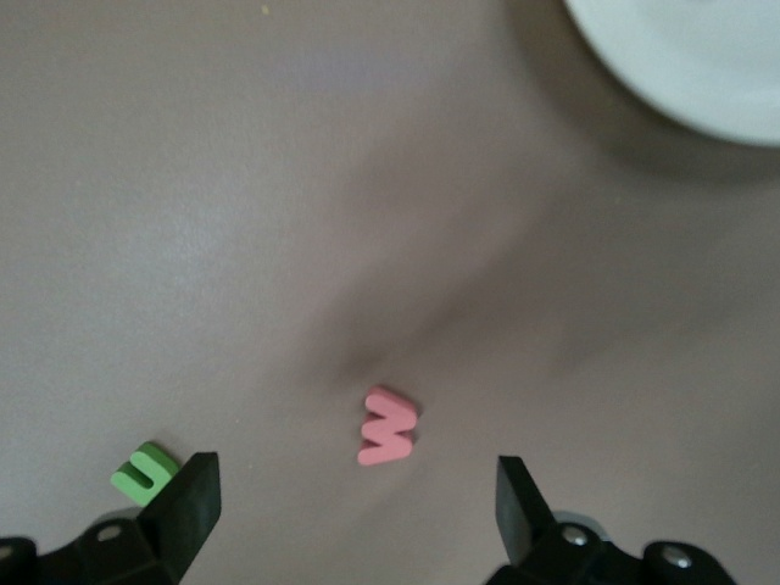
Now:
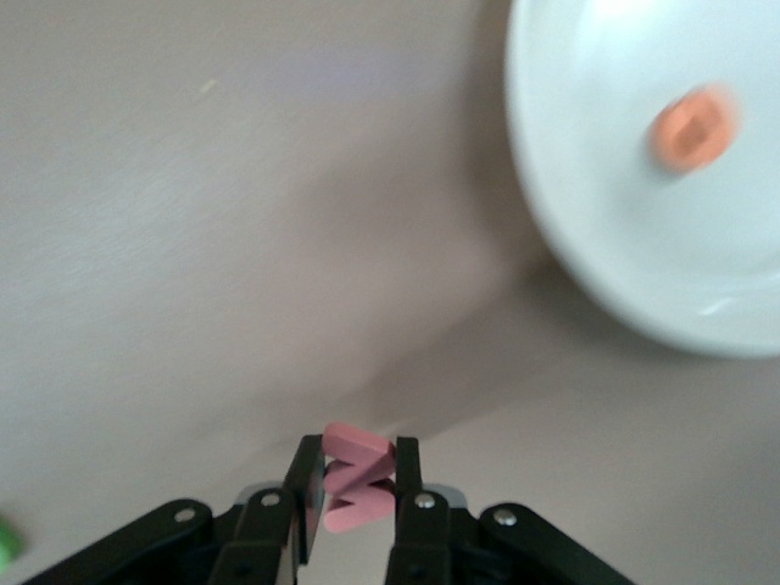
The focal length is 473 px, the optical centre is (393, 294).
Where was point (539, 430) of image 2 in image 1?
[624, 280]
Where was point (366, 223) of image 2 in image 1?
[425, 109]
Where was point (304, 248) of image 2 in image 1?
[373, 144]
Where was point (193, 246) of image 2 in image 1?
[275, 164]
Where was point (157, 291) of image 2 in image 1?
[252, 212]
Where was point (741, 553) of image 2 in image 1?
out of view
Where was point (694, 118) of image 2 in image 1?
out of view
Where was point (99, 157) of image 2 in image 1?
[182, 100]
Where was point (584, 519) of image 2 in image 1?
[686, 363]
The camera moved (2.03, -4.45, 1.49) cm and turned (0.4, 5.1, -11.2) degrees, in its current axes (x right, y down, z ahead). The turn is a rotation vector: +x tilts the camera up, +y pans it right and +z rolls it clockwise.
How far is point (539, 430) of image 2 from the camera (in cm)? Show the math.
Same point in image 1: (624, 280)
Lens distortion: small
Corrected for the turn = (624, 280) rotated by (-0.4, -5.1, 11.2) degrees = (572, 323)
Parallax in y = 323 - 430 = -107 px
Pixels from centre = 323 - 294 = 29 px
Depth = (focal length × move down - pixels from centre × move ahead) / parallax = (473 × (-4.45) - 29 × 1.49) / (-107) = (-2104.85 - 43.21) / (-107) = -2148.06 / (-107) = 20.1 cm
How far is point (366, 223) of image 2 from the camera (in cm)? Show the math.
Same point in image 1: (425, 109)
Lens distortion: small
Corrected for the turn = (425, 109) rotated by (-0.4, -5.1, 11.2) degrees = (418, 119)
Parallax in y = 119 - 223 = -104 px
Pixels from centre = 119 - 294 = -175 px
Depth = (focal length × move down - pixels from centre × move ahead) / parallax = (473 × (-4.45) - (-175) × 1.49) / (-104) = (-2104.85 - (-260.75)) / (-104) = -1844.1 / (-104) = 17.7 cm
